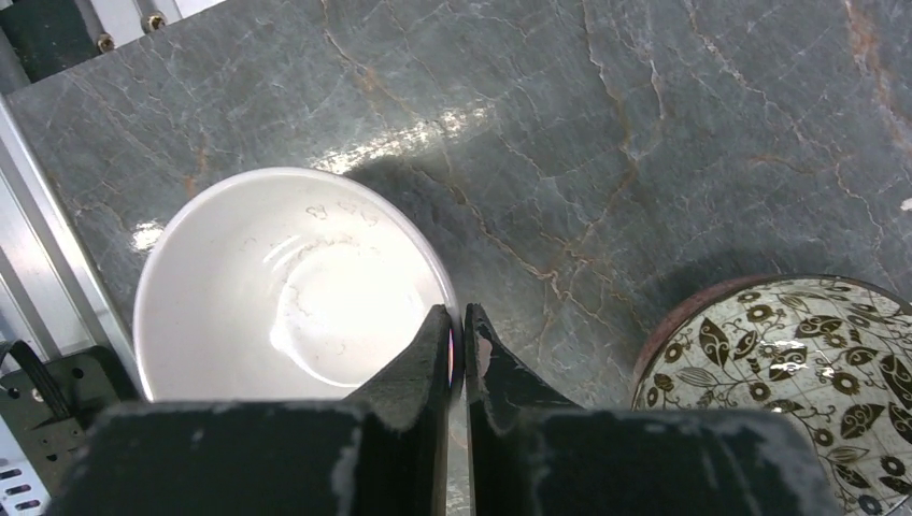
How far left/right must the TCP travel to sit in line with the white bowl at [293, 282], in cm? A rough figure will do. left by 7 cm
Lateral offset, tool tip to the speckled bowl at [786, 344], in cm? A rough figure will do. right by 15 cm
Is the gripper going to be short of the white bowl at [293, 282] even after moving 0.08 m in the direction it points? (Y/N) N
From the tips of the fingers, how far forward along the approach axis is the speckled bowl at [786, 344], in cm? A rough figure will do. ~2 cm
